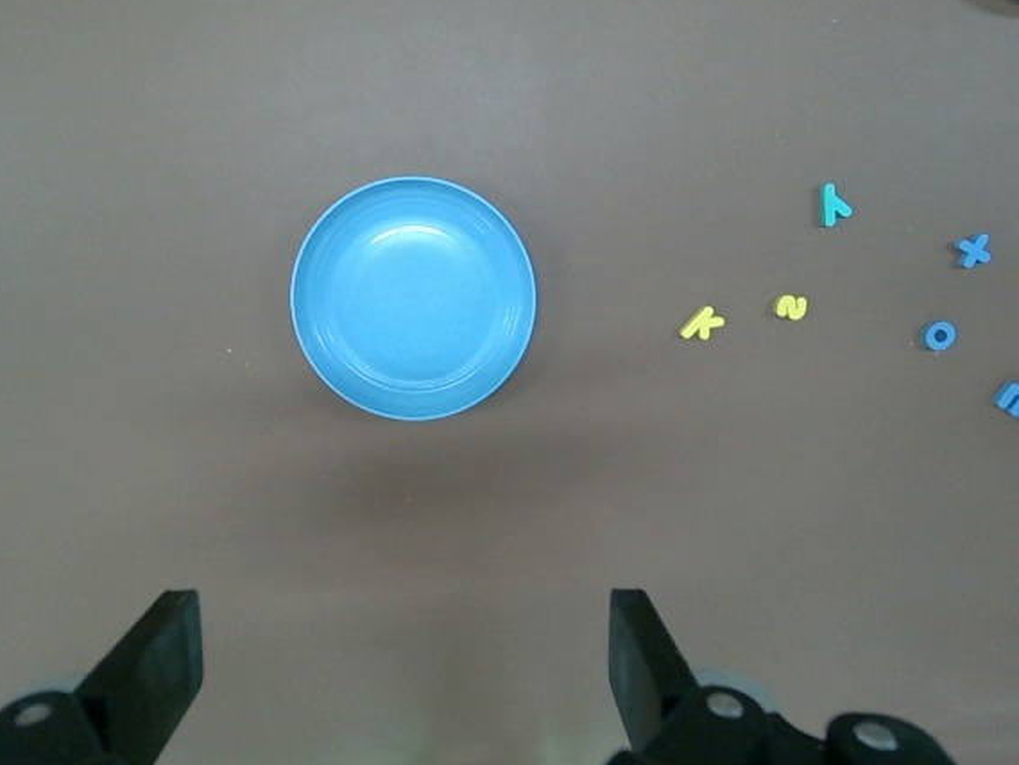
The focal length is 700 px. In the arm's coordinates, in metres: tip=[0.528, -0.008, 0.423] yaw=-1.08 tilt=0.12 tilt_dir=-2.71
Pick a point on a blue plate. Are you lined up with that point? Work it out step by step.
Blue plate: pixel (414, 300)
Spot straight below the gripper: (442, 311)
Error right in the picture ≈ -0.023 m
Error up in the picture ≈ 0.010 m
Picture right, in the arm's axes = (cos(yaw), sin(yaw)) = (cos(-1.08), sin(-1.08)) = (0.471, -0.882)
Picture up, in the arm's axes = (-sin(yaw), cos(yaw)) = (0.882, 0.471)
Move = error right × picture right + error up × picture up = -0.023 × (0.471, -0.882) + 0.010 × (0.882, 0.471) = (-0.002, 0.025) m
New position = tip + move = (0.528, -0.008) + (-0.002, 0.025) = (0.526, 0.017) m
Distance to move = √((-0.002)² + 0.025²) = 0.025 m
Lined up (within 0.02 m)? 0.025 ≥ 0.02, so no
